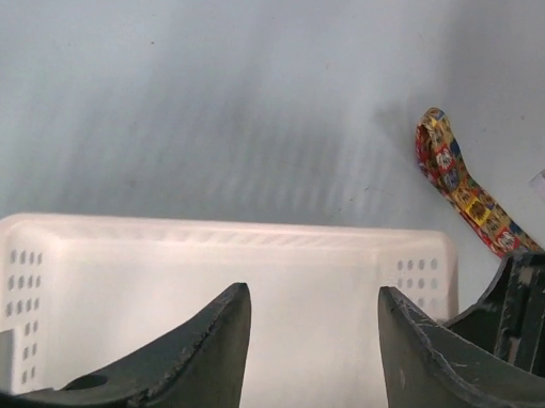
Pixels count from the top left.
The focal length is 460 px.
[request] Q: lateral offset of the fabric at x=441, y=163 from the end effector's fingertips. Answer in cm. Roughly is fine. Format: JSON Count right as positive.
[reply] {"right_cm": 12}
